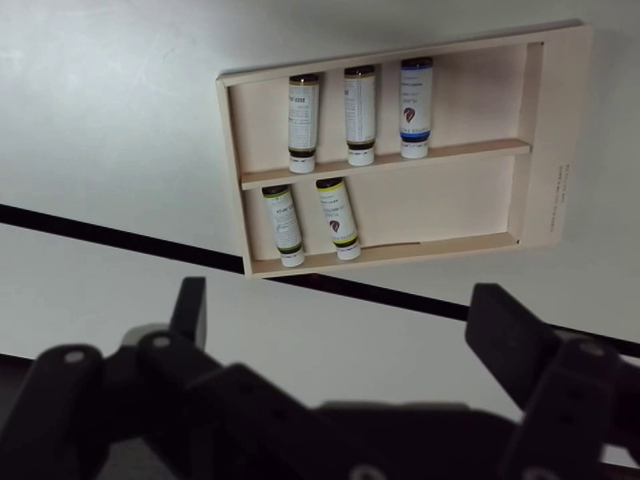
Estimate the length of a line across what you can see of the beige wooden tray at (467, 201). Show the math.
Actual size ~ 18.5 cm
Edge pixels: (402, 50), (430, 257)
Apparent size = sqrt((430 - 402)**2 + (257 - 50)**2) = 209 px
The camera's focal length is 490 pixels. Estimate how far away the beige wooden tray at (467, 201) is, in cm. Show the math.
Depth = focal length * actual size / apparent size = 490 * 18.5 / 209 = 43.4 cm
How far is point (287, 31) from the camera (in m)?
0.387
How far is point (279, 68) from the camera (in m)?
0.385
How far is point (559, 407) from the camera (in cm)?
8.8
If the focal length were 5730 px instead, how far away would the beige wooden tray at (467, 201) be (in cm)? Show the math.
Depth = focal length * actual size / apparent size = 5730 * 18.5 / 209 = 507.2 cm
